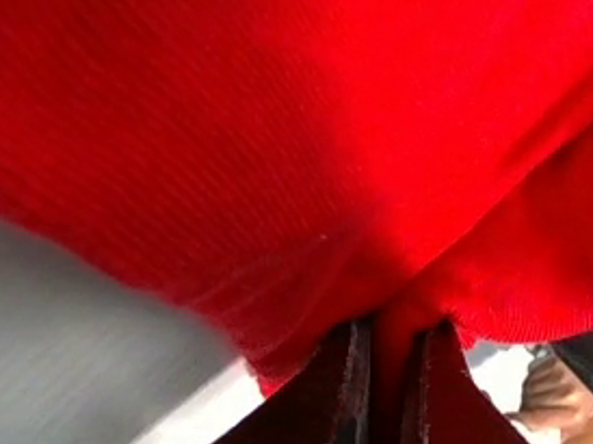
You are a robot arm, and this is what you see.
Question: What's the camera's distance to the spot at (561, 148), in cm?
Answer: Approximately 14.3 centimetres

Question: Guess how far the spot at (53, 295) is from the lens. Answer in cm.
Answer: Approximately 8.4 centimetres

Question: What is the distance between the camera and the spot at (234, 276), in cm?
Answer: Approximately 10.3 centimetres

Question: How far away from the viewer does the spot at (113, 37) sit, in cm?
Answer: Approximately 7.1 centimetres

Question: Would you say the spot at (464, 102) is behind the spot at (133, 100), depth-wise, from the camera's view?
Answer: Yes

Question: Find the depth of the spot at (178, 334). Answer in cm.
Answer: Approximately 11.5 centimetres

